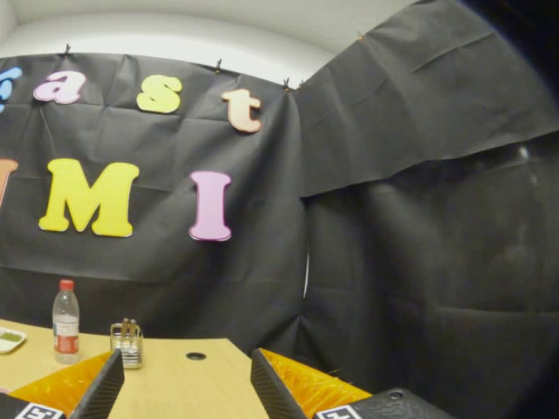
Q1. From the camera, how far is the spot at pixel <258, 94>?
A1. 1.289m from the camera.

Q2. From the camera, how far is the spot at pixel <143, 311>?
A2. 0.806m from the camera.

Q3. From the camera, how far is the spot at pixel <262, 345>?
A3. 1.004m from the camera.

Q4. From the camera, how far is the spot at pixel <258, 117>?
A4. 1.250m from the camera.

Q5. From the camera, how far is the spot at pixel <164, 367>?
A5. 0.480m from the camera.

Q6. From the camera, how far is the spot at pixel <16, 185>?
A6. 0.611m from the camera.

